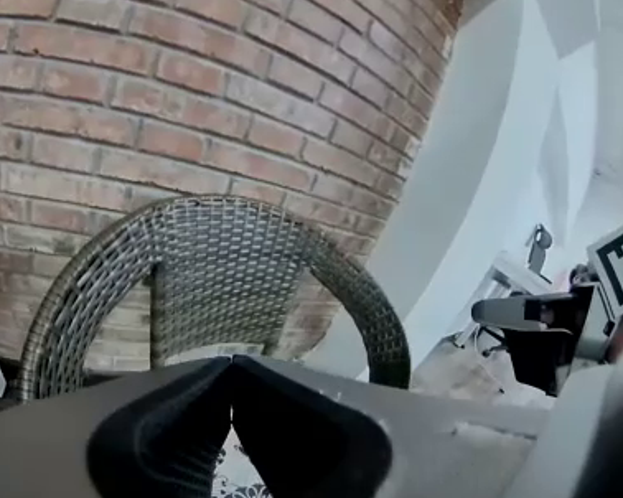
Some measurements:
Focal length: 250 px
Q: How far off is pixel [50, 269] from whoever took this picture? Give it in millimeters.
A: 308 mm
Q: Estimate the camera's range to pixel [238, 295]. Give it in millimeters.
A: 409 mm
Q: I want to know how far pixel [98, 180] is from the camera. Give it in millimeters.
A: 301 mm
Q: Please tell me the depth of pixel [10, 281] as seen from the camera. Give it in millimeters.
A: 262 mm
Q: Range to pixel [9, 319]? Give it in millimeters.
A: 284 mm
